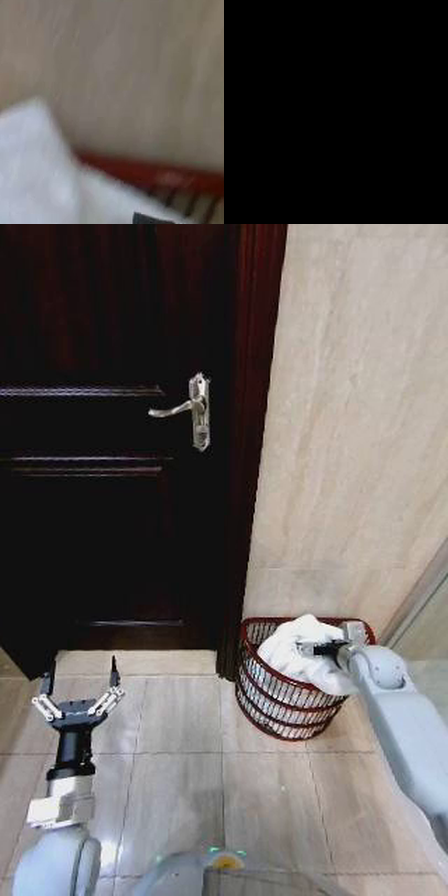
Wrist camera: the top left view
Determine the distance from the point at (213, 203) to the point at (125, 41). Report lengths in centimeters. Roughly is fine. 13 centimeters
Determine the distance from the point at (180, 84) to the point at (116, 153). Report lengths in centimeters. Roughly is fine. 7 centimeters
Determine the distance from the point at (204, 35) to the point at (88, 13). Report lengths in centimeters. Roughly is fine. 8 centimeters
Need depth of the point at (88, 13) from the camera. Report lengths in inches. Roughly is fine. 10 inches
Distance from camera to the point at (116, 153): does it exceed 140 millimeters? yes
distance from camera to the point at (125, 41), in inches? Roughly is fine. 10 inches
